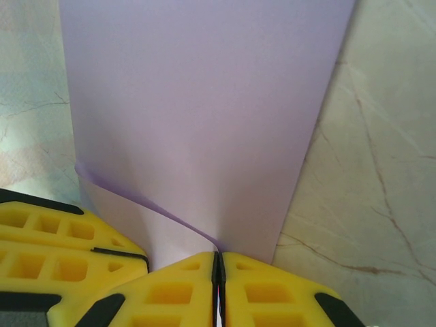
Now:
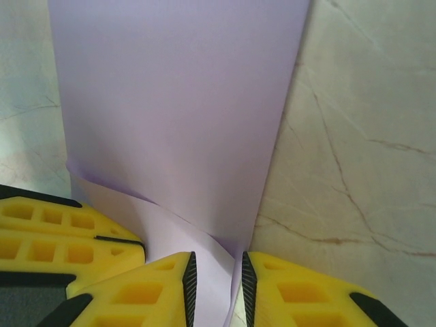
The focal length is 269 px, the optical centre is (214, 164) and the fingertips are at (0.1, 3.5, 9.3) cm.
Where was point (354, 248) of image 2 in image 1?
[395, 281]
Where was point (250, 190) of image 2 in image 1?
[273, 205]
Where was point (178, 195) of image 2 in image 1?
[191, 206]
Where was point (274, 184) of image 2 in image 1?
[302, 201]
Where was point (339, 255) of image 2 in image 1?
[375, 287]
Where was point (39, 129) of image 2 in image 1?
[48, 127]
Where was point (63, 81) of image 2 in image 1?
[72, 76]
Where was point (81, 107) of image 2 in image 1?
[90, 105]
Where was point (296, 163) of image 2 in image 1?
[329, 178]
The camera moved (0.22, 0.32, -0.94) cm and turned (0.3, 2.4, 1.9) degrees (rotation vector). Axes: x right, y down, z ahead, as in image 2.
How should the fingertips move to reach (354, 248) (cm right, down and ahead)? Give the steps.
In image 1: (395, 281)
Lens distortion: small
Corrected for the turn = (395, 281) rotated by (-0.3, -2.4, -1.9) degrees = (383, 274)
Parallax in x = 383 - 354 = 29 px
Pixels from centre = 383 - 214 = 169 px
Depth = (focal length * move right - pixels from centre * move ahead) / parallax = (269 * 0.22 - 169 * (-0.94)) / 29 = (59.18 - (-158.86)) / 29 = 218.04 / 29 = 7.5 cm
Right of the camera = (x - centre x) * depth / focal length = (354 - 214) * 7.5 / 269 = 3.9 cm
Down from the camera = (y - centre y) * depth / focal length = (248 - 164) * 7.5 / 269 = 2.3 cm
From the fingertips = (right, down, depth) - fingertips = (3.9, 2.3, 7.5) - (0.1, 3.5, 9.3) = (3.8, -1.2, -1.8) cm
Is that point where the fingertips would close? maybe
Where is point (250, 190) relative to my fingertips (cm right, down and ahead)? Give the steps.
In image 1: (273, 205)
Lens distortion: small
Corrected for the turn = (273, 205) rotated by (-0.3, -2.4, -1.9) degrees = (263, 204)
Parallax in y = 204 - 190 = 14 px
Pixels from centre = 204 - 164 = 40 px
Depth = (focal length * move down - pixels from centre * move ahead) / parallax = (269 * 0.32 - 40 * (-0.94)) / 14 = (86.08 - (-37.6)) / 14 = 123.68 / 14 = 8.8 cm
Right of the camera = (x - centre x) * depth / focal length = (250 - 214) * 8.8 / 269 = 1.2 cm
Down from the camera = (y - centre y) * depth / focal length = (190 - 164) * 8.8 / 269 = 0.9 cm
From the fingertips = (right, down, depth) - fingertips = (1.2, 0.9, 8.8) - (0.1, 3.5, 9.3) = (1.1, -2.6, -0.5) cm
Is that point where the fingertips would close? no
